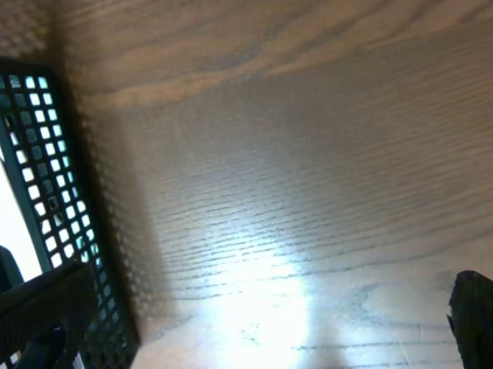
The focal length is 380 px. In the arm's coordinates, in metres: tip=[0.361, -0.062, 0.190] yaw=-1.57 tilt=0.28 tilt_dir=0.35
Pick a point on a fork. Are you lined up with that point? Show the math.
Fork: at (7, 232)
Going straight down, the gripper lands at: (297, 160)
Error right in the picture ≈ -0.247 m
Error up in the picture ≈ -0.068 m
Picture right, in the arm's axes = (cos(yaw), sin(yaw)) = (cos(-1.57), sin(-1.57)) = (0.001, -1.000)
Picture up, in the arm's axes = (-sin(yaw), cos(yaw)) = (1.000, 0.001)
Move = error right · picture right + error up · picture up = -0.247 · (0.001, -1.000) + (-0.068) · (1.000, 0.001) = (-0.068, 0.247) m
Target = tip + move = (0.361, -0.062) + (-0.068, 0.247) = (0.293, 0.185) m
Length of the move = √((-0.068)² + 0.247²) = 0.256 m
Lined up (within 0.02 m)? 0.256 ≥ 0.02, so no
